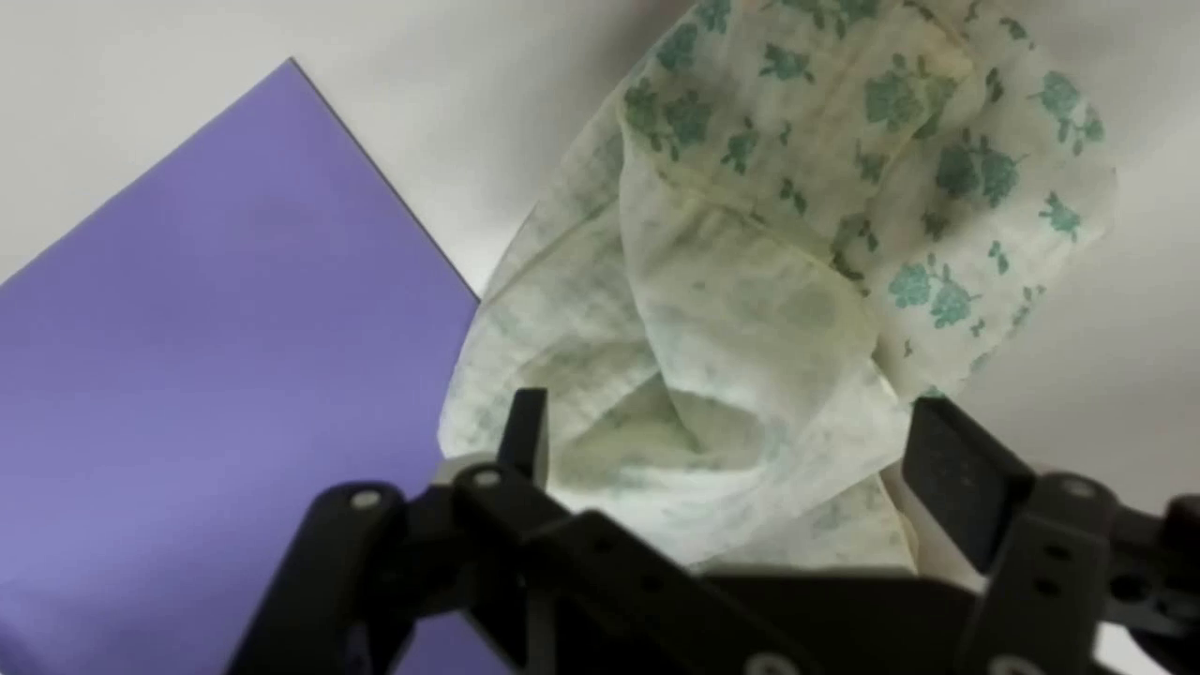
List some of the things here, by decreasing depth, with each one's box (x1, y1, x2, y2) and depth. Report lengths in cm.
1. purple folder: [0, 63, 476, 675], 22.9 cm
2. white floral cloth: [440, 0, 1114, 566], 18.3 cm

